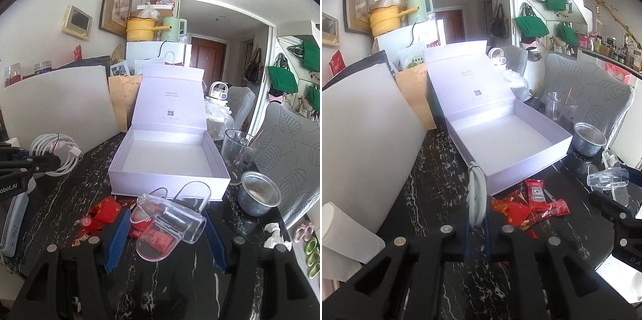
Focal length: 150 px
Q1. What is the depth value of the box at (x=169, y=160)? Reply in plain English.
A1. The scene depth at the box at (x=169, y=160) is 38.6 centimetres.

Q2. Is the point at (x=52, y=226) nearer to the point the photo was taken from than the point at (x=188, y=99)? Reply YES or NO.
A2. YES

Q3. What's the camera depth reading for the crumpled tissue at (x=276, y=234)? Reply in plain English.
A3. The camera is separated from the crumpled tissue at (x=276, y=234) by 18.8 centimetres.

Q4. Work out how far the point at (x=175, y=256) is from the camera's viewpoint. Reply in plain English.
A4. From the lens, the point at (x=175, y=256) is about 18.9 centimetres away.

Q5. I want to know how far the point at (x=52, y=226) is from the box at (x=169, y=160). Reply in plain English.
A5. The segment joining the point at (x=52, y=226) and the box at (x=169, y=160) has a length of 30.9 centimetres.

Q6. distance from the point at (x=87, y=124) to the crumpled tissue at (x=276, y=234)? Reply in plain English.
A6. The distance from the point at (x=87, y=124) to the crumpled tissue at (x=276, y=234) is 52.0 centimetres.

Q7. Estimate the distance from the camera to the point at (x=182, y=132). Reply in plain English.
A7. Along the camera's viewing axis, the point at (x=182, y=132) is 44.2 centimetres out.

